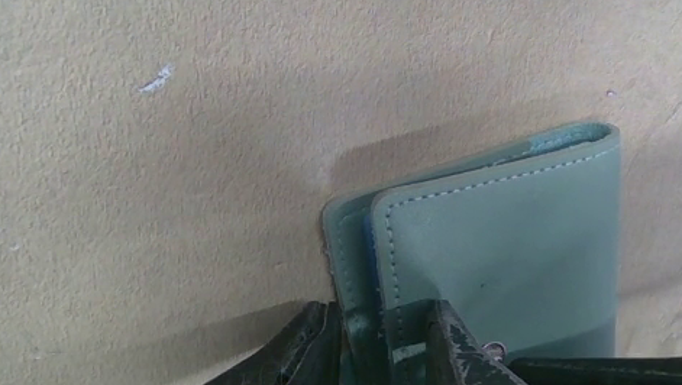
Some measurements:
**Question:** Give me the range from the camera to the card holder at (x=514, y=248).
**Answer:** 0.150 meters

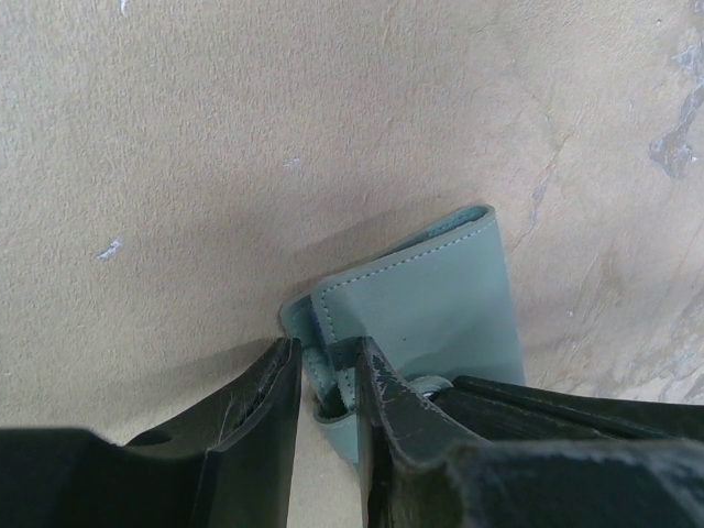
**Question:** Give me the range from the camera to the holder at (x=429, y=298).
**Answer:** 0.155 meters

